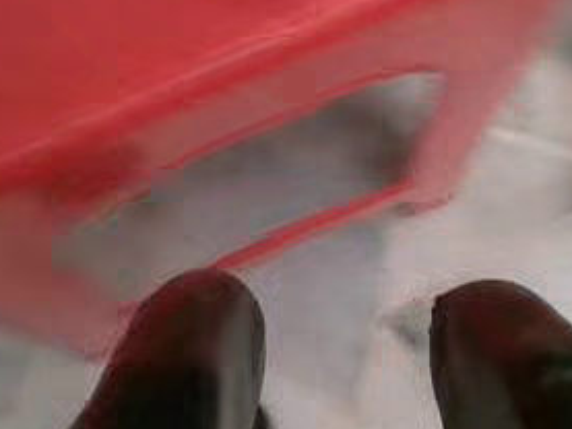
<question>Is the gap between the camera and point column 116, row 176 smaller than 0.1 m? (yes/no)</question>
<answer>no</answer>
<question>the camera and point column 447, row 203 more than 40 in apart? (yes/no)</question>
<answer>no</answer>
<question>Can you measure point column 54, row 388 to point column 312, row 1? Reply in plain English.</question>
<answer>The distance separating point column 54, row 388 and point column 312, row 1 is roughly 506 mm.</answer>
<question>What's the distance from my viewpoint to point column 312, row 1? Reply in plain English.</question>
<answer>In camera coordinates, point column 312, row 1 has a depth of 218 mm.</answer>
